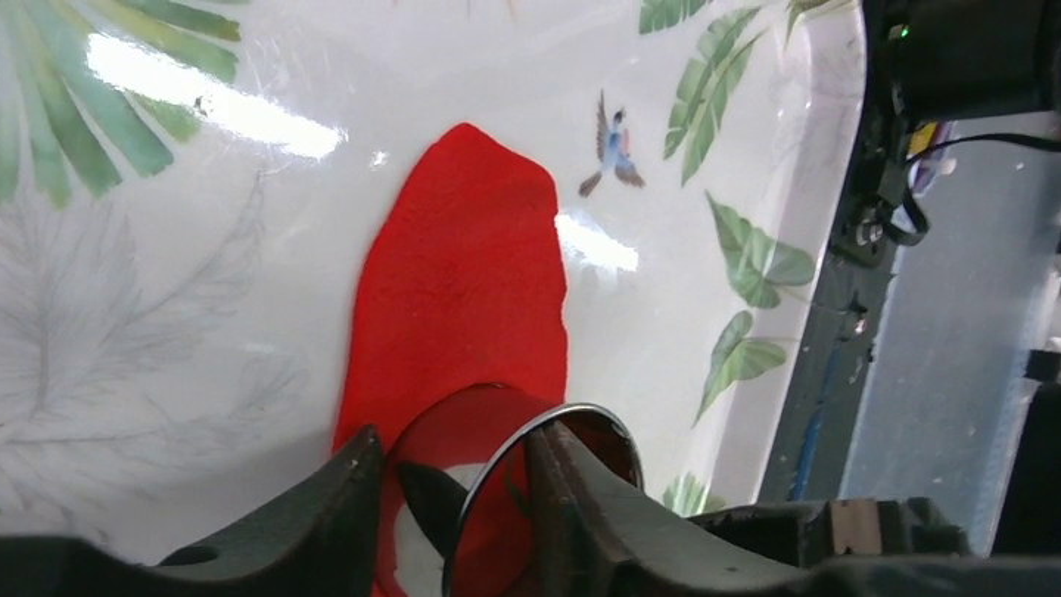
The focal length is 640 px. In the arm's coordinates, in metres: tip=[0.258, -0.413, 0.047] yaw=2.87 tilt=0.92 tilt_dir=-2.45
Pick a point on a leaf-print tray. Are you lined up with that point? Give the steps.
Leaf-print tray: pixel (120, 165)
Spot straight below the gripper: (463, 436)
Offset right in the picture ≈ -0.065 m
Offset up in the picture ≈ 0.058 m
Picture right, in the arm's axes = (cos(yaw), sin(yaw)) = (cos(2.87), sin(2.87)) = (-0.963, 0.268)
Picture up, in the arm's axes = (-sin(yaw), cos(yaw)) = (-0.268, -0.963)
Move = offset right × picture right + offset up × picture up = -0.065 × (-0.963, 0.268) + 0.058 × (-0.268, -0.963) = (0.047, -0.073) m
Target = tip + move = (0.258, -0.413) + (0.047, -0.073) = (0.305, -0.486) m
Length of the move = √(0.047² + (-0.073)²) = 0.087 m
Lined up (within 0.02 m)? 0.087 ≥ 0.02, so no
